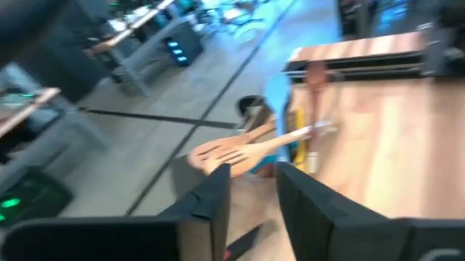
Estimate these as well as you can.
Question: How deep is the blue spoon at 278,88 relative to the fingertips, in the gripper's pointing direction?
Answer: The blue spoon at 278,88 is 0.398 m ahead.

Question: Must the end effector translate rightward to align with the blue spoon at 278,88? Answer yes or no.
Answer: yes

